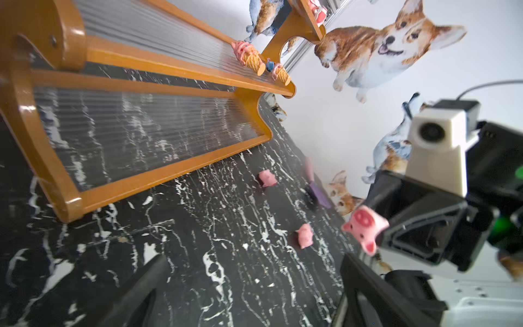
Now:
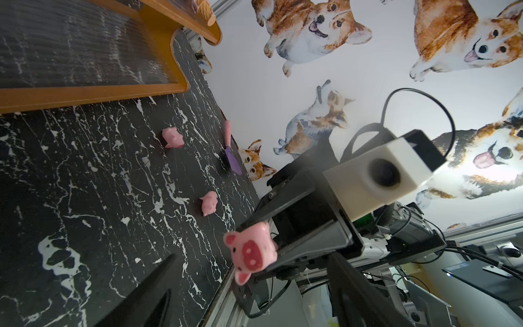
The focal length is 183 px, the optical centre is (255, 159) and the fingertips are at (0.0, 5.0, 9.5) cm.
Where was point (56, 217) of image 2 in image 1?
[209, 239]
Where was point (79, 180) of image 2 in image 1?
[217, 214]
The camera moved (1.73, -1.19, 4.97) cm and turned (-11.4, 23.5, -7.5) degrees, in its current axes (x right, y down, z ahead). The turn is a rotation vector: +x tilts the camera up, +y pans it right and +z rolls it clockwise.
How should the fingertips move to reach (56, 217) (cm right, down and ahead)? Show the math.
Match in image 1: (209, 239)
Lens distortion: small
Corrected for the turn = (209, 239) rotated by (11.4, -23.5, 7.5) degrees = (111, 198)
Disparity in x = 111 − 56 = 55 px
Pixels from centre = 111 − 255 = -144 px
Depth = (focal length × move right − pixels from centre × move ahead) / disparity = (183 × 1.73 − (-144) × 4.97) / 55 = (316.59 − (-715.68)) / 55 = 1032.27 / 55 = 18.8 cm
Right of the camera ≈ -20.5 cm
Down from the camera ≈ 5.6 cm
From the fingertips = (right, down, depth) − fingertips = (-20.5, 5.6, 18.8) − (0.0, 5.0, 9.5) = (-20.5, 0.6, 9.3) cm
Is that point where the fingertips would close? no
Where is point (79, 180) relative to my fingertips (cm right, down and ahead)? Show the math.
Match in image 1: (217, 214)
Lens distortion: small
Corrected for the turn = (217, 214) rotated by (11.4, -23.5, 7.5) degrees = (123, 171)
Disparity in x = 123 − 79 = 44 px
Pixels from centre = 123 − 255 = -132 px
Depth = (focal length × move right − pixels from centre × move ahead) / disparity = (183 × 1.73 − (-132) × 4.97) / 44 = (316.59 − (-656.04)) / 44 = 972.63 / 44 = 22.1 cm
Right of the camera ≈ -21.3 cm
Down from the camera ≈ 2.3 cm
From the fingertips = (right, down, depth) − fingertips = (-21.3, 2.3, 22.1) − (0.0, 5.0, 9.5) = (-21.3, -2.7, 12.6) cm
Is that point where the fingertips would close? no
